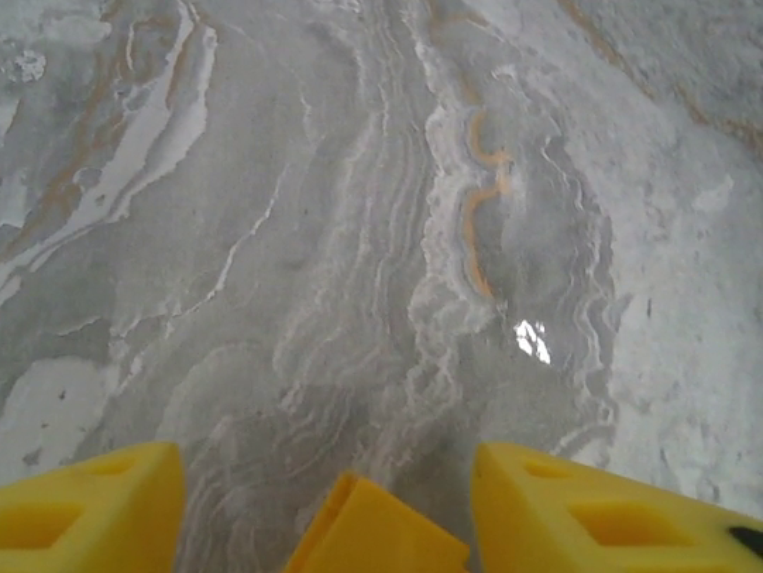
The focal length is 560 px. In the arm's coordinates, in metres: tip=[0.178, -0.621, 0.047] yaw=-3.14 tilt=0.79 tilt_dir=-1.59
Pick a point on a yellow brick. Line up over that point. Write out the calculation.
Yellow brick: at (368, 545)
Where the gripper would land: (324, 469)
Gap right in the picture ≈ 0.006 m
Gap up in the picture ≈ -0.010 m
Picture right, in the arm's axes = (cos(yaw), sin(yaw)) = (cos(-3.14), sin(-3.14)) = (-1.000, -0.002)
Picture up, in the arm's axes = (-sin(yaw), cos(yaw)) = (0.002, -1.000)
Move = gap right · picture right + gap up · picture up = 0.006 · (-1.000, -0.002) + (-0.010) · (0.002, -1.000) = (-0.006, 0.010) m
Target = tip + move = (0.178, -0.621) + (-0.006, 0.010) = (0.172, -0.611) m
Distance to move = √((-0.006)² + 0.010²) = 0.012 m
Lined up before the move (within 0.02 m)? 0.012 < 0.02, so yes
